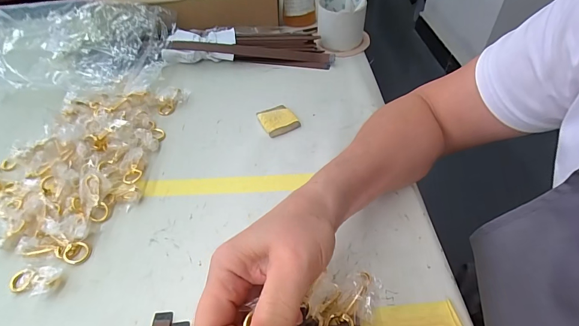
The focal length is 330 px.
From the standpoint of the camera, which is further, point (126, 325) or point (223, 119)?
point (223, 119)

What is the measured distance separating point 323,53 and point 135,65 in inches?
12.22

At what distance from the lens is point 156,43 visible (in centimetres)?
54.8

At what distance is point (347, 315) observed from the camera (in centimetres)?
26.0

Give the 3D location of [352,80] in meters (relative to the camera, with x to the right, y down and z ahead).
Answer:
(0.100, -0.133, 0.537)

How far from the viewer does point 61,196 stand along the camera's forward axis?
0.361m

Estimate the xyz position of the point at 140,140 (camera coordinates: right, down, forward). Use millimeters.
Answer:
(-192, -29, 427)

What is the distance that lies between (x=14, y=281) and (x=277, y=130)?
0.314m

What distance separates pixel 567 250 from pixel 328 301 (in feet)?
0.555

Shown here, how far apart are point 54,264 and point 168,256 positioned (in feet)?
0.357

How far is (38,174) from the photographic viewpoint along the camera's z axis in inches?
15.67

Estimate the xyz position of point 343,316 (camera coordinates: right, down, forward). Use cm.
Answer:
(4.2, 11.9, 26.1)

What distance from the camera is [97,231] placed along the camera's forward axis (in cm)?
34.6

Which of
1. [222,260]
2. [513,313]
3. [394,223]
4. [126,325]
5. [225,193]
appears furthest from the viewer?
[225,193]

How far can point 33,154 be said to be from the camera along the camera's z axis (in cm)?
40.2

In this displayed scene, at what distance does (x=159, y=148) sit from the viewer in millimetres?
432

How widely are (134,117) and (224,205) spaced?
7.83 inches

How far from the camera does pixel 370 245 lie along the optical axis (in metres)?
0.321

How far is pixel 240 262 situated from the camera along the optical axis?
207mm

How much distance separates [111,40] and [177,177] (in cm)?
29.8

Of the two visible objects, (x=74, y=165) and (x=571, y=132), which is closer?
(x=571, y=132)

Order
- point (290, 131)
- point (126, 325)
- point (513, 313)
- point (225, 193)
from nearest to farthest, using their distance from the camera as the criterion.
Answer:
point (513, 313) < point (126, 325) < point (225, 193) < point (290, 131)
